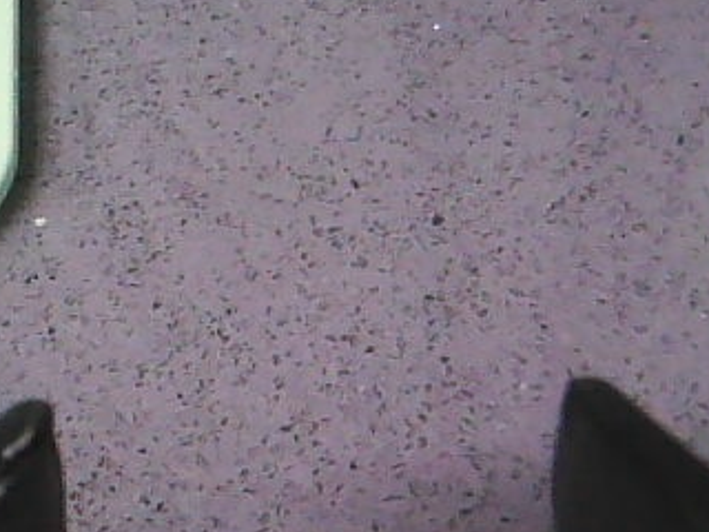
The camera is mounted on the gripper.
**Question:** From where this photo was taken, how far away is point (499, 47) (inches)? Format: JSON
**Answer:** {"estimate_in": 13.3}

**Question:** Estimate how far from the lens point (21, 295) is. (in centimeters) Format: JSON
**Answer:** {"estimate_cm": 31.0}

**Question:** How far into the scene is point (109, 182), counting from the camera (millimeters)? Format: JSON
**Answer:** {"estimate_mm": 326}

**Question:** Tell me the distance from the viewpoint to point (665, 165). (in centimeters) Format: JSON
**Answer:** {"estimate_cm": 31.3}

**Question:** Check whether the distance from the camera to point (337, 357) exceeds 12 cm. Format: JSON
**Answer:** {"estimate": true}

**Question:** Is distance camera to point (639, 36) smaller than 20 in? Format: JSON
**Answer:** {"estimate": true}

